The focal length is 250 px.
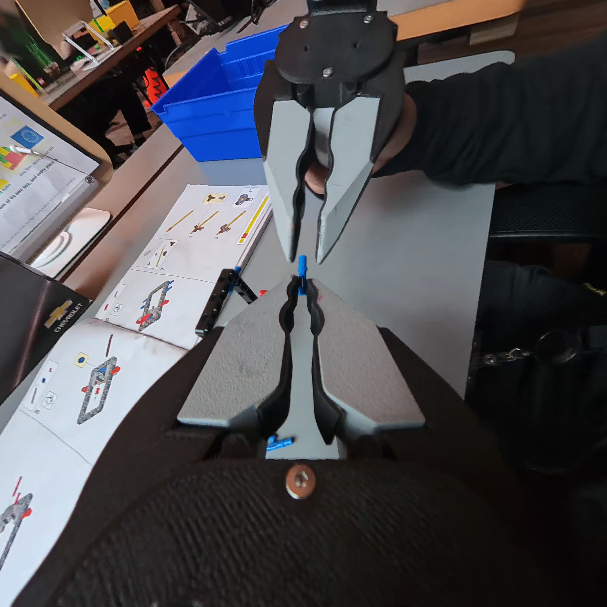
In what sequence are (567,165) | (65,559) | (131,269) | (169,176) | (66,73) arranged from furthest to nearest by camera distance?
(66,73)
(169,176)
(131,269)
(567,165)
(65,559)

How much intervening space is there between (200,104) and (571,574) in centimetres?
58.2

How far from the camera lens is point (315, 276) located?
0.914 ft

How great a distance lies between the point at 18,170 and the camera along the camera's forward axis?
37.5 cm

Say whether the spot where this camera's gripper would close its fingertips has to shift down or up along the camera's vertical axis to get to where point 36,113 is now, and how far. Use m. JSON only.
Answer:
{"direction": "up", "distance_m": 0.282}

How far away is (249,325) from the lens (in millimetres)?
96

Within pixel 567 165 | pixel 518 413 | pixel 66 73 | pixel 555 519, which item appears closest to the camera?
pixel 555 519

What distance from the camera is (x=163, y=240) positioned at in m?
0.393

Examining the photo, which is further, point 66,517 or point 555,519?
point 66,517

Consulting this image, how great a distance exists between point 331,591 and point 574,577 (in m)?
0.194

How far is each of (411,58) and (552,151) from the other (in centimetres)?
36.6

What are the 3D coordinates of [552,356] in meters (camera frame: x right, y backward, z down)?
(0.178, -0.182, 0.038)

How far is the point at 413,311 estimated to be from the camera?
0.228 m

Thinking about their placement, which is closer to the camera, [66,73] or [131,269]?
[131,269]

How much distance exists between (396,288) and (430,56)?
0.516m

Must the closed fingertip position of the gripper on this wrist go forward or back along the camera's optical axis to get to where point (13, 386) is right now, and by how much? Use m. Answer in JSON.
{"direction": "forward", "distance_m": 0.174}

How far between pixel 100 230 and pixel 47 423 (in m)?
0.346

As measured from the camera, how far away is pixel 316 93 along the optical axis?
0.162 meters

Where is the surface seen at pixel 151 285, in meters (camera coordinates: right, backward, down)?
(-0.206, -0.344, -0.024)

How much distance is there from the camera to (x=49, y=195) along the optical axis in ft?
1.281

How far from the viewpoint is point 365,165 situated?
0.475 ft

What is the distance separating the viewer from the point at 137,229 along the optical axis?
441 millimetres

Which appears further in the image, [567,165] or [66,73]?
[66,73]

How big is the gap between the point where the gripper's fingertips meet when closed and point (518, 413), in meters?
0.208

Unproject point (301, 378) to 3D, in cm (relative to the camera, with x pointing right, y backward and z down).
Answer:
(-0.2, -22.7, 6.7)

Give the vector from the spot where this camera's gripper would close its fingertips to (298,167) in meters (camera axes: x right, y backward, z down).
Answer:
(-0.003, 0.000, -0.066)

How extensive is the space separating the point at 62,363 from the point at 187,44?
1000 millimetres
